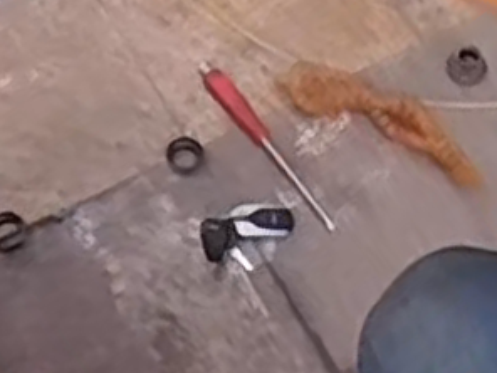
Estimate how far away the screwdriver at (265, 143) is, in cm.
117.4
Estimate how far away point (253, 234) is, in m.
1.12
